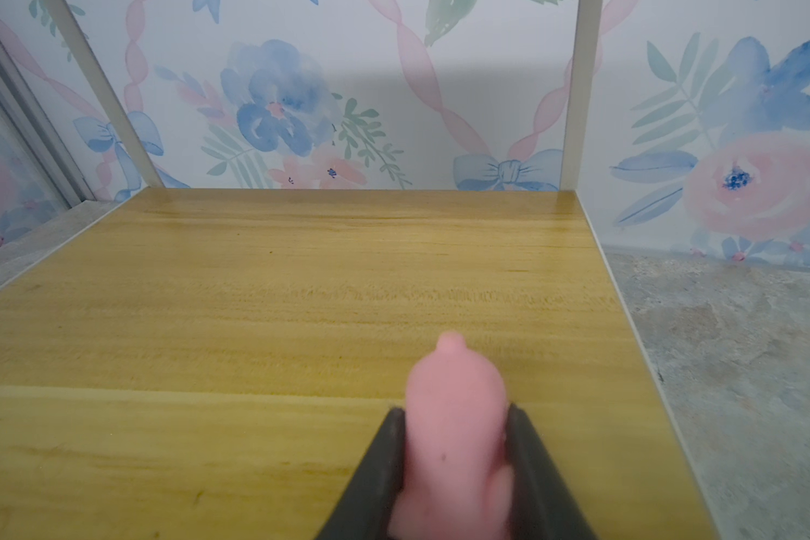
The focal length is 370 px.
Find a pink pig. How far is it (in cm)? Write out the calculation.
Location: (457, 496)
Opposite edges: (406, 436), (503, 447)
Size in the image = √((503 − 406)² + (447 − 436)²) = 98 px
Physical size ≈ 2.2 cm
Depth = focal length × physical size / size in the image = 370 × 2.2 / 98 = 8.3 cm
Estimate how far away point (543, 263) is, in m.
0.181
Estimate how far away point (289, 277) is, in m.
0.176
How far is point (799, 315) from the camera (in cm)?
36.0
